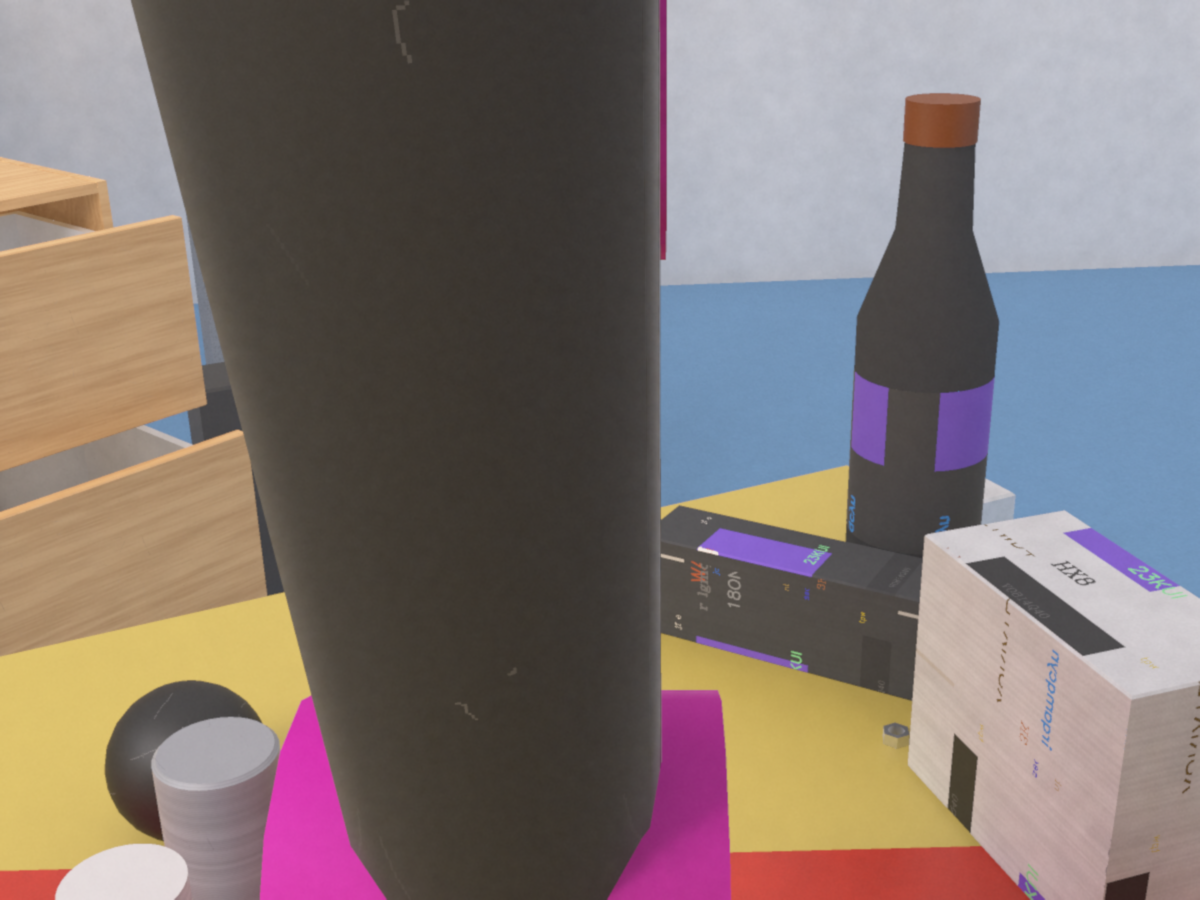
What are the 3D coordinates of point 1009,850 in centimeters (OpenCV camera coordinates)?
(13.8, 13.5, 47.7)

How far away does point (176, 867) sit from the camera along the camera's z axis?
13.38 inches

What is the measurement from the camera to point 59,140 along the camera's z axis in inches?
144.89

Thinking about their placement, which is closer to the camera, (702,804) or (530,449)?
(530,449)

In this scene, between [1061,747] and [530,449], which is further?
[1061,747]

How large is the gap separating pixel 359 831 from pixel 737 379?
3.026m

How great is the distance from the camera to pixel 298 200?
12.8 centimetres

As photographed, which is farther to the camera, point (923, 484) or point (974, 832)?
point (923, 484)

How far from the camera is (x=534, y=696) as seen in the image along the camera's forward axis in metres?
0.176

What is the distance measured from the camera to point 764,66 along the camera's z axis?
3732 millimetres

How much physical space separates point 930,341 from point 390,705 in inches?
17.41

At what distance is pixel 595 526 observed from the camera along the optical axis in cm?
16.3

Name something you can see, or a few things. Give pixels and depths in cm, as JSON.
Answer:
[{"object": "bottle", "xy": [925, 346], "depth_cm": 58.3}]

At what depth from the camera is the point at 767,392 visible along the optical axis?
10.248 ft

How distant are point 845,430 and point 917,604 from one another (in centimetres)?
237.2

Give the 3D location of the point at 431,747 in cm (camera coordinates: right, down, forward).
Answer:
(-2.1, 3.8, 18.0)

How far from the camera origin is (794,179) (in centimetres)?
385.1

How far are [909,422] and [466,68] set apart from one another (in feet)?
1.634
